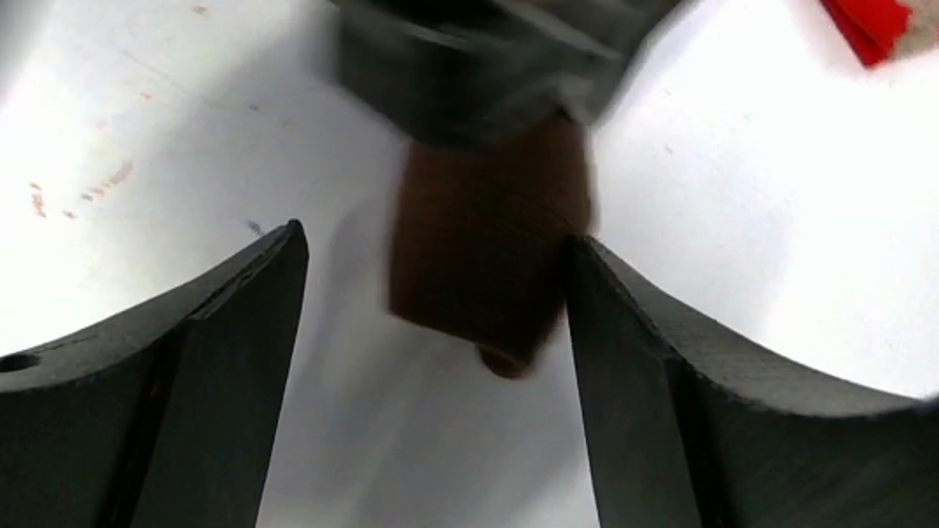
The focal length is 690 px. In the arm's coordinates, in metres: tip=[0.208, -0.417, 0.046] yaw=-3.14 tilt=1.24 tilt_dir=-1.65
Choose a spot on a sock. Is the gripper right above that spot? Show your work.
Sock: at (483, 240)
Spot straight below the gripper: (435, 246)
Error right in the image ≈ 0.007 m
Error up in the image ≈ -0.001 m
Image right, in the arm's axes = (cos(yaw), sin(yaw)) = (cos(-3.14), sin(-3.14)) = (-1.000, -0.002)
Image up, in the arm's axes = (-sin(yaw), cos(yaw)) = (0.002, -1.000)
Move = error right · image right + error up · image up = 0.007 · (-1.000, -0.002) + (-0.001) · (0.002, -1.000) = (-0.007, 0.001) m
Goal = tip + move = (0.208, -0.417) + (-0.007, 0.001) = (0.201, -0.416) m
Distance to move = √((-0.007)² + 0.001²) = 0.007 m
Lined up (within 0.02 m)? 0.007 < 0.02, so yes
